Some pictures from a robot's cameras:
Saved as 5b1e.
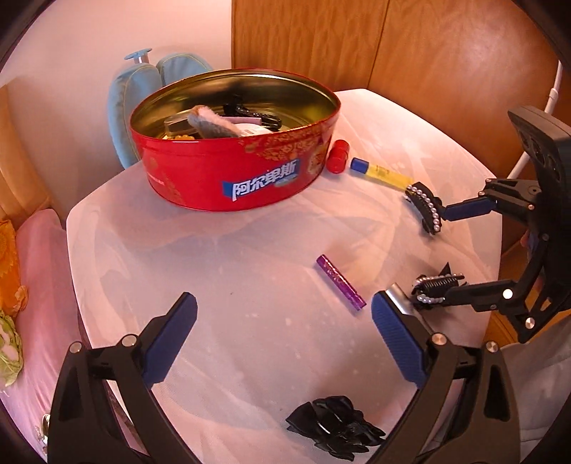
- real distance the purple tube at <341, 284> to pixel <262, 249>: 7.8 cm
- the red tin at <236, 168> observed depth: 17.7 cm
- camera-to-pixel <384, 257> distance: 20.5 cm
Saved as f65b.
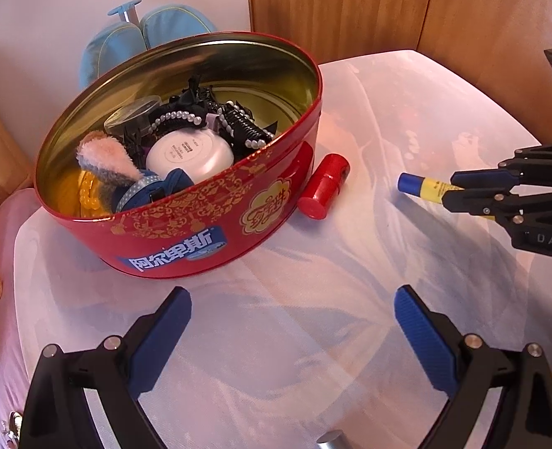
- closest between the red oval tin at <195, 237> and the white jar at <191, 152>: the red oval tin
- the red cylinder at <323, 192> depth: 18.3 cm
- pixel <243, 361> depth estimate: 14.9 cm
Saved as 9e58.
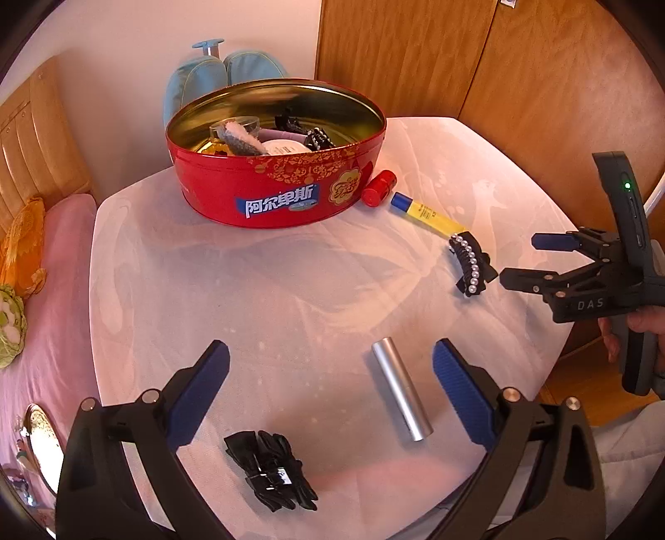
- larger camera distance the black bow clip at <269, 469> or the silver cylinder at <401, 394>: the silver cylinder
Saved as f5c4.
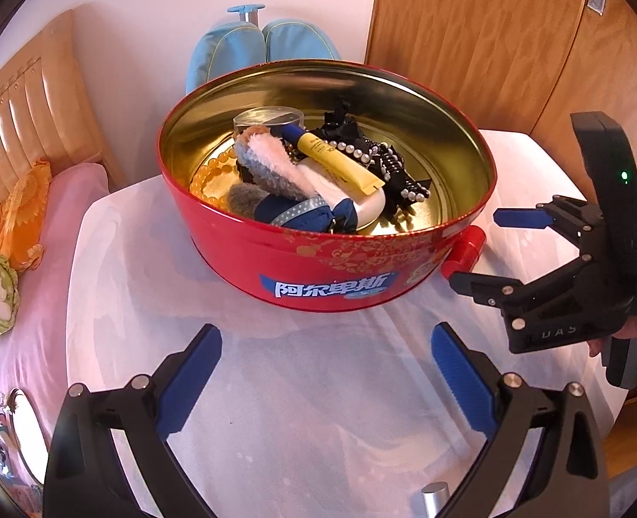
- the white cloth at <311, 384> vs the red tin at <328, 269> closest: the red tin
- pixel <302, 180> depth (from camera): 14.4 cm
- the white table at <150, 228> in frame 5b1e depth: 20.3 cm
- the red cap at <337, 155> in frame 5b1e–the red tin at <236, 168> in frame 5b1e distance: 13.8 cm
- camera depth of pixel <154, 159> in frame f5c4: 88.8 cm
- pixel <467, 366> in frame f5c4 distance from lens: 7.6 cm
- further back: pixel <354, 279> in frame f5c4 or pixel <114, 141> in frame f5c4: pixel <114, 141> in frame f5c4
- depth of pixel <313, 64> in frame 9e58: 87.2 cm
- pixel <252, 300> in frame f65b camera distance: 17.0 cm
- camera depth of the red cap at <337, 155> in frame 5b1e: 25.4 cm
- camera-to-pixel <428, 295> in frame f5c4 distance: 19.0 cm
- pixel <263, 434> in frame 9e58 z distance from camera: 13.9 cm
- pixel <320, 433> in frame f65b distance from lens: 12.0 cm
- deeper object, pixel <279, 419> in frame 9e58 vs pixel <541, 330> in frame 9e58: pixel <541, 330> in frame 9e58
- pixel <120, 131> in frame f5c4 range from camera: 70.4 cm
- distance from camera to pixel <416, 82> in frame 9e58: 56.3 cm
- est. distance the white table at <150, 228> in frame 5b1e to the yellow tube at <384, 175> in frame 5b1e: 29.1 cm
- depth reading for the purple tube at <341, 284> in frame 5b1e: 18.0 cm
